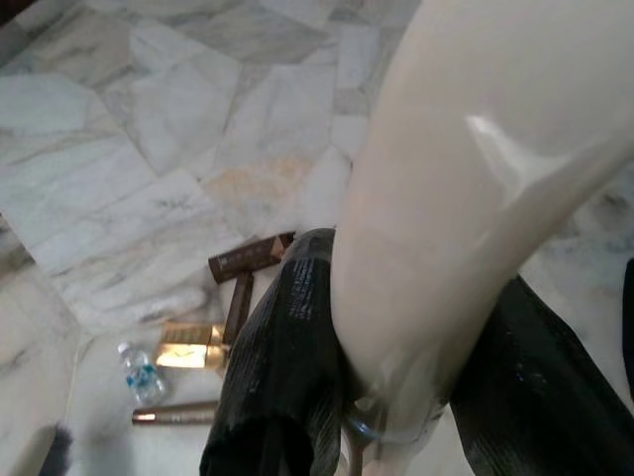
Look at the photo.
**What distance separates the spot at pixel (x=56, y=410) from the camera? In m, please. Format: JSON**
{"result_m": 0.770}

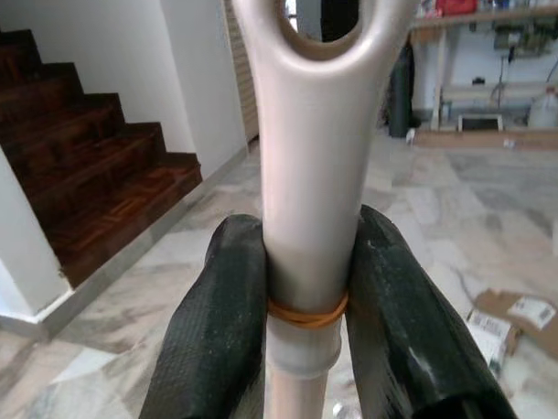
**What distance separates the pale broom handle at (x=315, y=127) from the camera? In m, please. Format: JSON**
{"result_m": 0.062}

